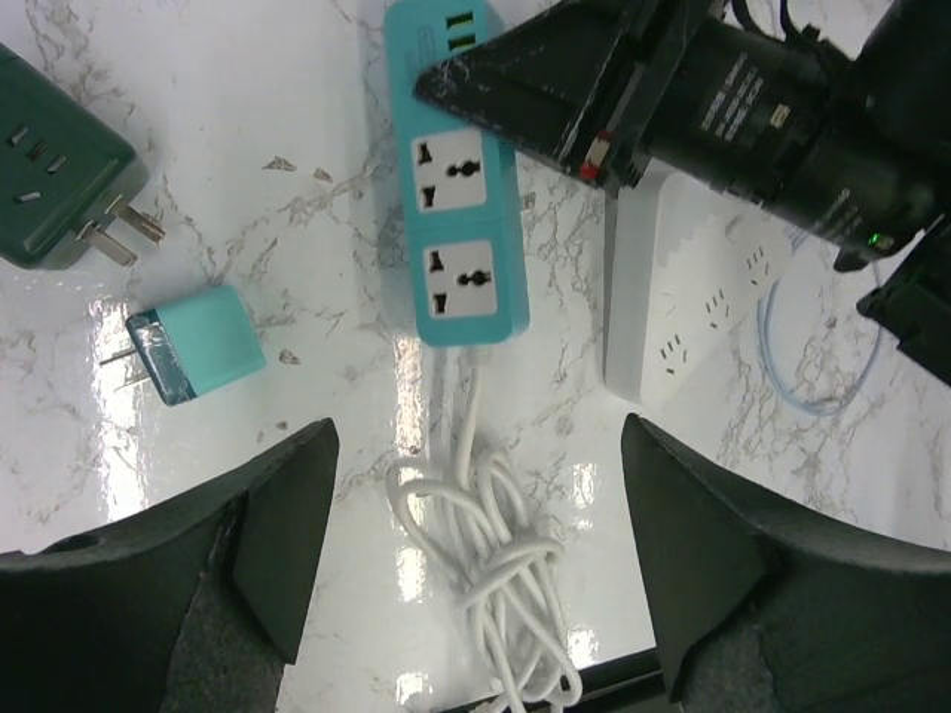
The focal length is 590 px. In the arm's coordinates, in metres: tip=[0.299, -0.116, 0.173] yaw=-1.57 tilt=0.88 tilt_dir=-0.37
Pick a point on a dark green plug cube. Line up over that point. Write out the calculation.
Dark green plug cube: pixel (70, 174)
Going straight down, the gripper lands at: (353, 372)
Gap right in the image ≈ -0.106 m
Gap up in the image ≈ 0.078 m
Image right, in the arm's axes = (cos(yaw), sin(yaw)) = (cos(-1.57), sin(-1.57)) = (0.001, -1.000)
Image up, in the arm's axes = (-sin(yaw), cos(yaw)) = (1.000, 0.001)
Move = gap right * image right + gap up * image up = -0.106 * (0.001, -1.000) + 0.078 * (1.000, 0.001) = (0.078, 0.106) m
Goal = tip + move = (0.299, -0.116) + (0.078, 0.106) = (0.377, -0.010) m
Length of the move = sqrt(0.078^2 + 0.106^2) = 0.132 m
Lined up to begin with (within 0.02 m)? 0.132 >= 0.02, so no
